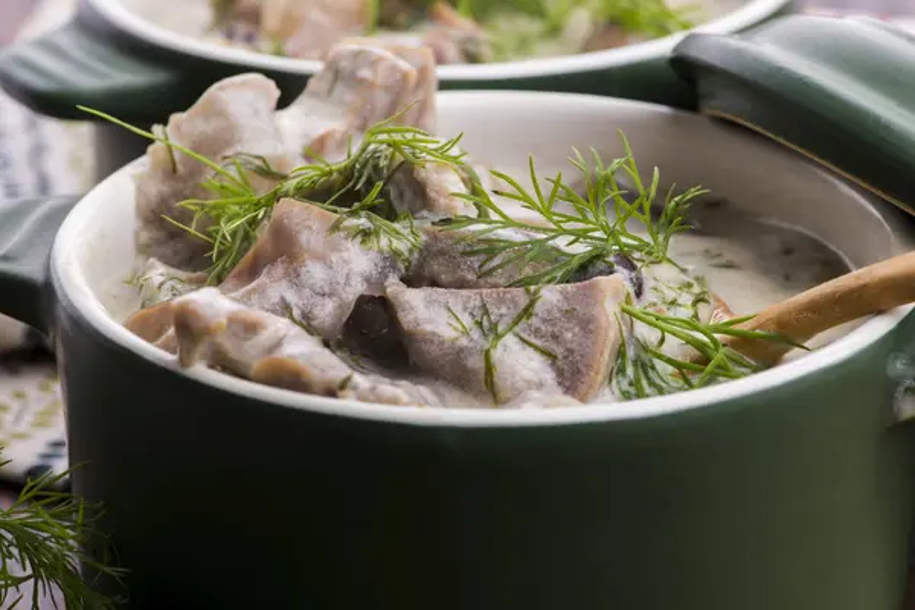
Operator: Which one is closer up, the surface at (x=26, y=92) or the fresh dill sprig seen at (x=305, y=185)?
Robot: The fresh dill sprig seen at (x=305, y=185)
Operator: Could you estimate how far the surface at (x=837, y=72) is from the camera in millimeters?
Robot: 380 mm
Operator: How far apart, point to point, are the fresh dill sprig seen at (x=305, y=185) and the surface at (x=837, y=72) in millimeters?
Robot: 84 mm
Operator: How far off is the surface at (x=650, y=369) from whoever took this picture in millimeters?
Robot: 328 mm
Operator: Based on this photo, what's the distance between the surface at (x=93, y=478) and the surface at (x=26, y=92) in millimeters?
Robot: 132 mm
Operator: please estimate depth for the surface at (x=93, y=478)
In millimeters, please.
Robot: 337 mm
